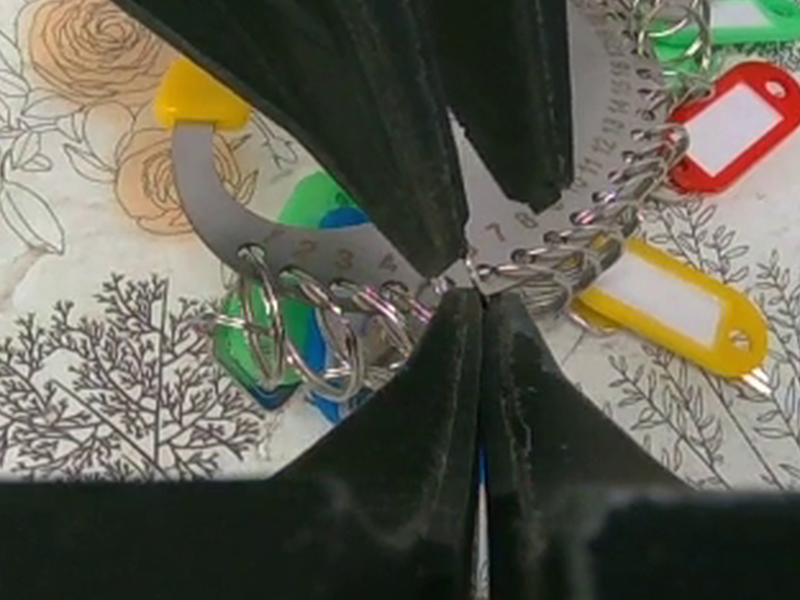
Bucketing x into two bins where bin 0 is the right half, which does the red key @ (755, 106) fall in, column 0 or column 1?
column 0
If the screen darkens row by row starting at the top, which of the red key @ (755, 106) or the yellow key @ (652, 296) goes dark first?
the red key
